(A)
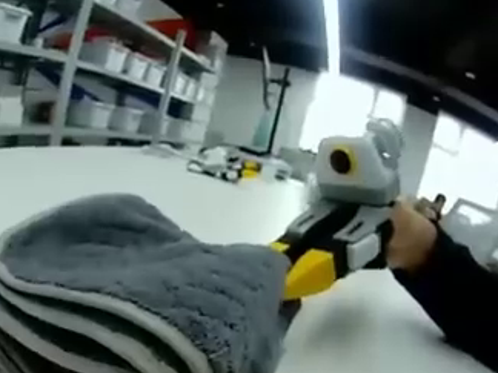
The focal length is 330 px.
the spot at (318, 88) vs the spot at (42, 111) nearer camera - The spot at (42, 111).
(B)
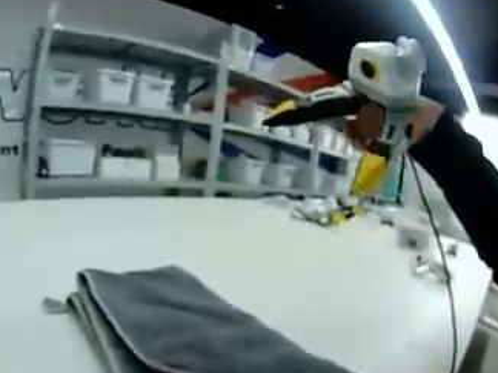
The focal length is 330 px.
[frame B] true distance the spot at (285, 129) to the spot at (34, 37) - 2.61 m.
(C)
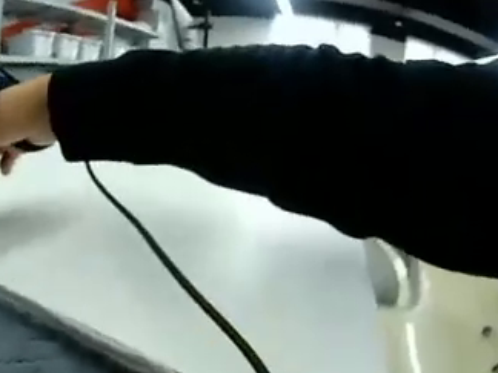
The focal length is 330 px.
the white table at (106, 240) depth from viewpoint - 0.29 m.
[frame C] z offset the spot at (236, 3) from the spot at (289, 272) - 4.71 m.
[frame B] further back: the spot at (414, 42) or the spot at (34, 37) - The spot at (34, 37).
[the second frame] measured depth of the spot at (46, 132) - 2.32 m.
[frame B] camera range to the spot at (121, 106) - 2.14 m.
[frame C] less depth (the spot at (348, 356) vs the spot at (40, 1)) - The spot at (348, 356).
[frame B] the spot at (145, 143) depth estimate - 2.99 m.
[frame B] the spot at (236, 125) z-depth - 2.99 m.
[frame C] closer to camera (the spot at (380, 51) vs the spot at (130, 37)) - The spot at (130, 37).
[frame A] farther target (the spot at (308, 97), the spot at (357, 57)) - The spot at (308, 97).
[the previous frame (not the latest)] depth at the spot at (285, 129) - 3.50 m.
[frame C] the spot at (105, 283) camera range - 0.23 m.
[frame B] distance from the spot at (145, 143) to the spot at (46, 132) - 0.95 m.
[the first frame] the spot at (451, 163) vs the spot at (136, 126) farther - The spot at (451, 163).
